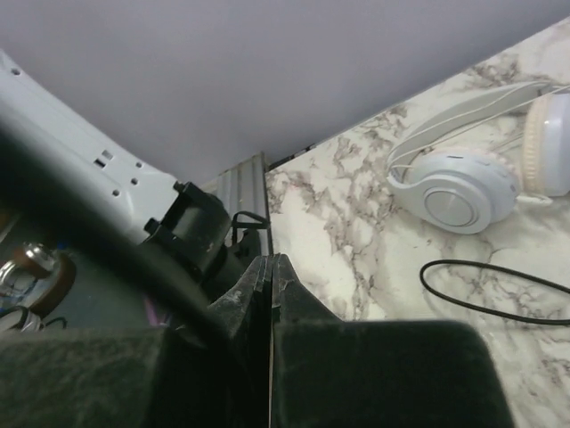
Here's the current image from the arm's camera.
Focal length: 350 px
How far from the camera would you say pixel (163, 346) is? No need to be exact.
3 cm
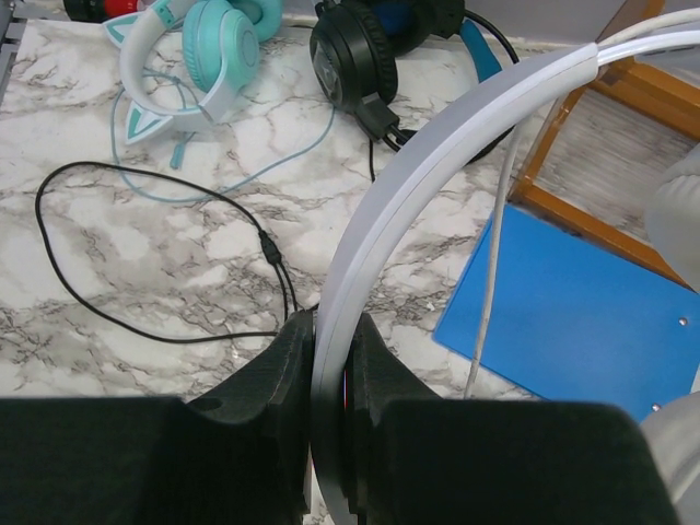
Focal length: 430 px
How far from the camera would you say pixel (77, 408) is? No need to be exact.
3 cm
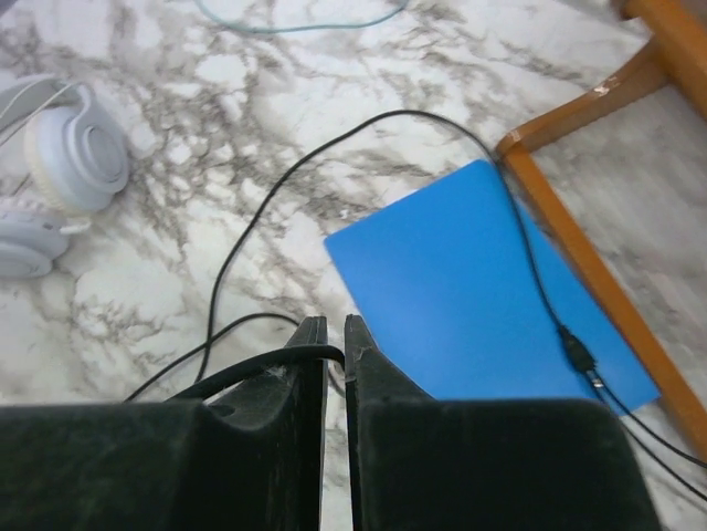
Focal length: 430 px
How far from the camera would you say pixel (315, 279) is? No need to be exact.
37 cm
